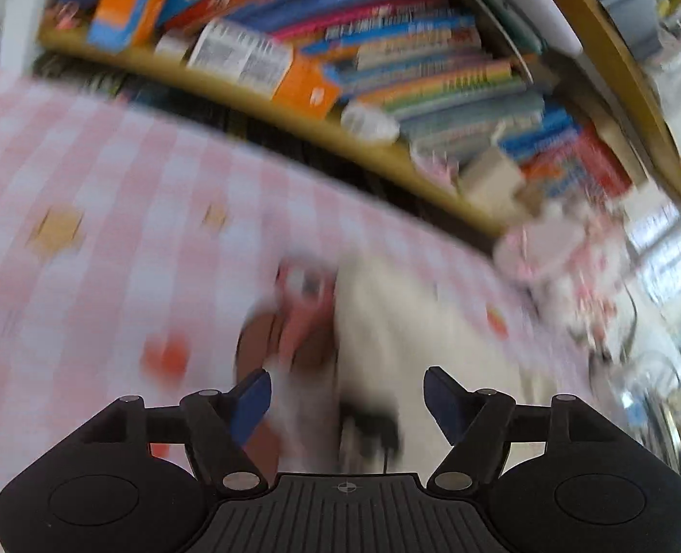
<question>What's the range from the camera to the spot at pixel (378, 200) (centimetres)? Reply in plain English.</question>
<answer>Close to 40.8 centimetres.</answer>
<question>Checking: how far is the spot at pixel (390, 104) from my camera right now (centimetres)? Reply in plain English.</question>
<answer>The depth is 38.1 centimetres.</answer>
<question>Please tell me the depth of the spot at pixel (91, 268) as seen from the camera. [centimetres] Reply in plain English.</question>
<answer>Approximately 16.3 centimetres.</answer>
